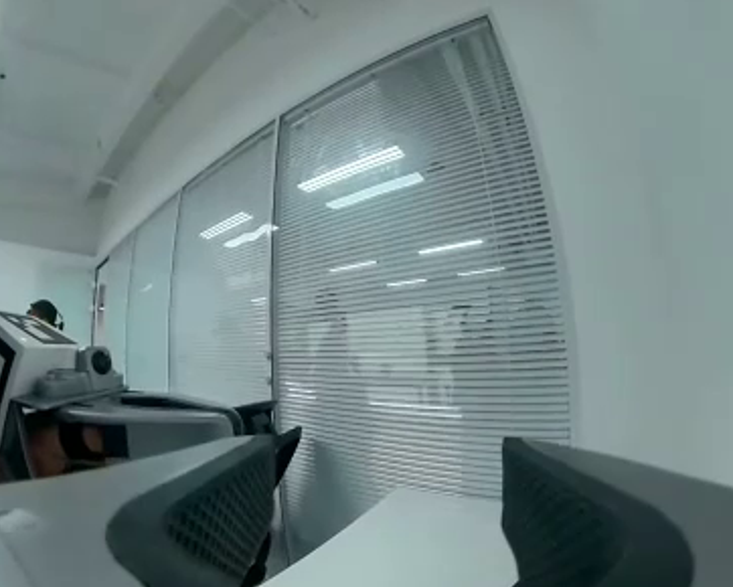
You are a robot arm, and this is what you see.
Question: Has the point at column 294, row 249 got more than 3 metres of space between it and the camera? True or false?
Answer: False

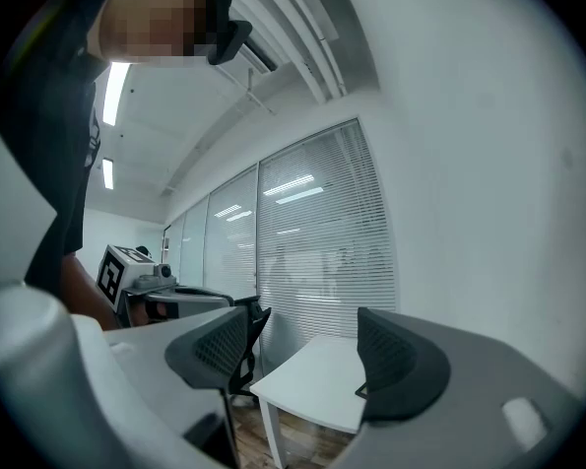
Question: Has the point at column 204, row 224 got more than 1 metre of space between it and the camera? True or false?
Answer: True

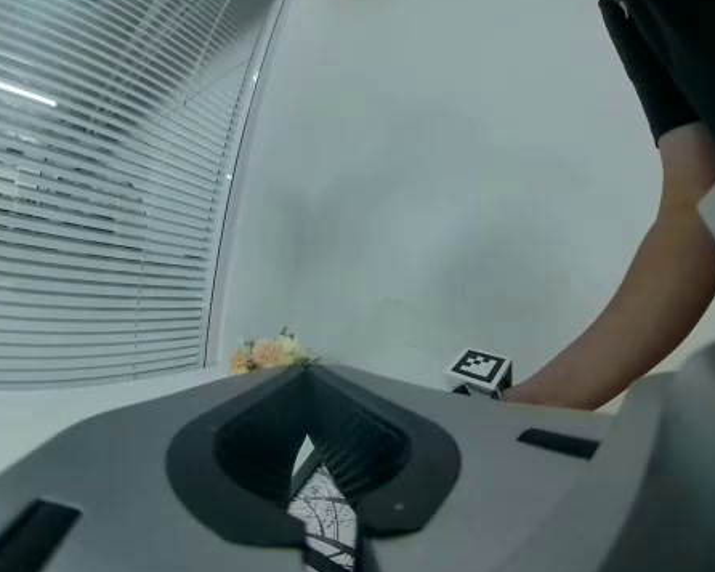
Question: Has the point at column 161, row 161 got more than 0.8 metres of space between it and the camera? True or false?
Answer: False

